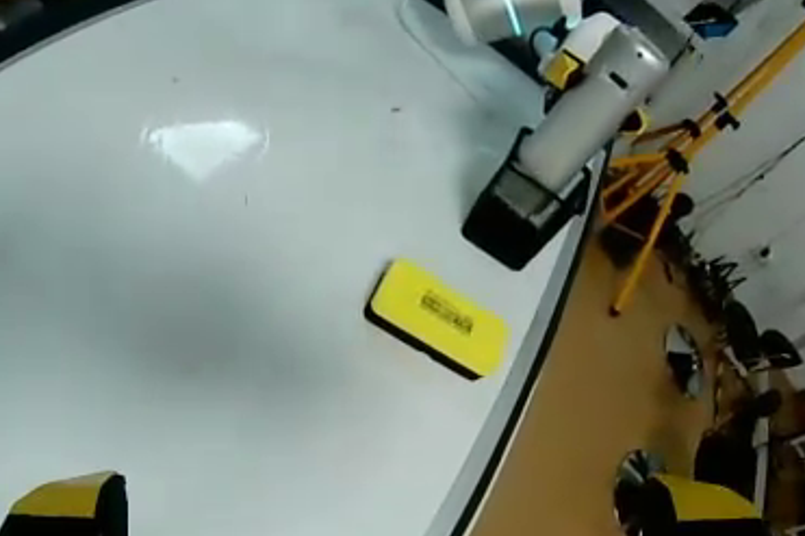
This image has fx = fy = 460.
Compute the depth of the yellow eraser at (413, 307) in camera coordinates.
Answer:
~33.4 cm
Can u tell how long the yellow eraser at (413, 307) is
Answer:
~11.0 cm
